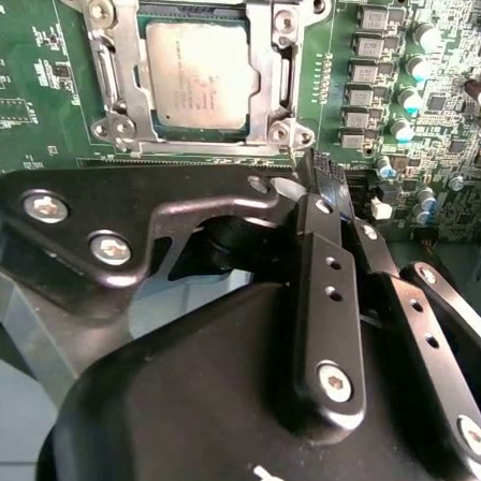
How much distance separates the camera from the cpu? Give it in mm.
175 mm
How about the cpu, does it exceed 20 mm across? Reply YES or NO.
YES
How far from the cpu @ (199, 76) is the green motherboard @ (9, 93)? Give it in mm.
86 mm
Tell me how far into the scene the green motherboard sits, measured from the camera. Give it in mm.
185 mm
